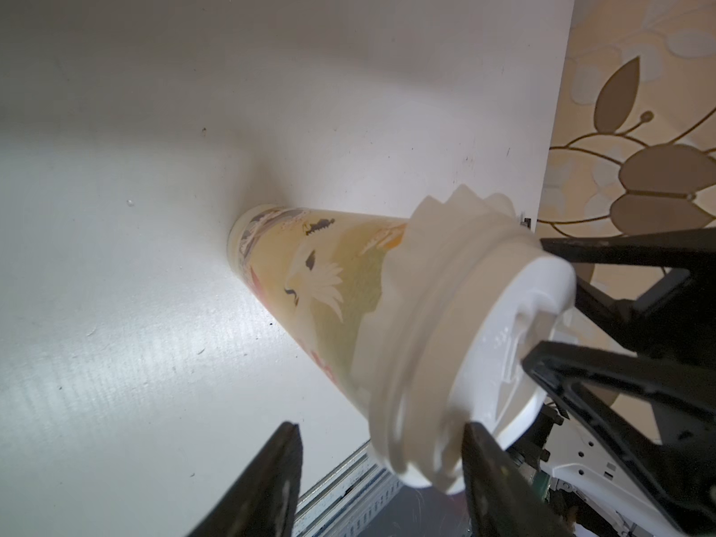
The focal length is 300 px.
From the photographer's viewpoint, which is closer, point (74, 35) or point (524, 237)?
point (524, 237)

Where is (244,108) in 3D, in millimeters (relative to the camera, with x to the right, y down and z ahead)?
(-69, -93, 191)

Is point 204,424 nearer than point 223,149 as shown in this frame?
No

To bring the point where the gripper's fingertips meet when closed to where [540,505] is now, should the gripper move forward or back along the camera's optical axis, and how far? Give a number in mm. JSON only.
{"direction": "back", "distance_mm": 35}

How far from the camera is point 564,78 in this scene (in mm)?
532

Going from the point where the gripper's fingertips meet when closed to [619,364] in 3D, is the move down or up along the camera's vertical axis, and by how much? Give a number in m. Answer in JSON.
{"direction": "up", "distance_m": 0.019}

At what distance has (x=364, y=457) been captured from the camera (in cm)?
36.7

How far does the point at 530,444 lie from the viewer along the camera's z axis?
37.9 centimetres

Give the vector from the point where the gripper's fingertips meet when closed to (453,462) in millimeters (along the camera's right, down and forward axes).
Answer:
(23, 9, 1)

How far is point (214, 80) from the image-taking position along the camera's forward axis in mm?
178

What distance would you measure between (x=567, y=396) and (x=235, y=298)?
201 mm

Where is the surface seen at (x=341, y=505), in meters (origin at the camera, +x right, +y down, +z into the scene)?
(-0.018, 0.262, 0.358)

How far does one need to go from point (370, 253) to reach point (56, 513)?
23.1cm

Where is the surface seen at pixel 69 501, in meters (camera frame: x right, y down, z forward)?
(-0.164, 0.125, 0.186)

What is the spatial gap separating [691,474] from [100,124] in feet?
0.93

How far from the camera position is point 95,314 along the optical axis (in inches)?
6.78

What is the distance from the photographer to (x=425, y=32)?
268 mm

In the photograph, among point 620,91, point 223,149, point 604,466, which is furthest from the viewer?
point 620,91

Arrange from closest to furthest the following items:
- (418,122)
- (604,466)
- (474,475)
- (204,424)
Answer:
(474,475), (204,424), (418,122), (604,466)

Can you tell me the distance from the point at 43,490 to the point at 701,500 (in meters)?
0.30

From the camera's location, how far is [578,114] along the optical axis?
529mm

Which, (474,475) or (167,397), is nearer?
(474,475)

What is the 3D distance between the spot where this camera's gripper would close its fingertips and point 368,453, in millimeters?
320

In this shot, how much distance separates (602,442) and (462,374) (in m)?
0.08

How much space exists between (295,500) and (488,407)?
70 millimetres

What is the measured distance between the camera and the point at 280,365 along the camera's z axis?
257mm

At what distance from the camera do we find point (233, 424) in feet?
0.80
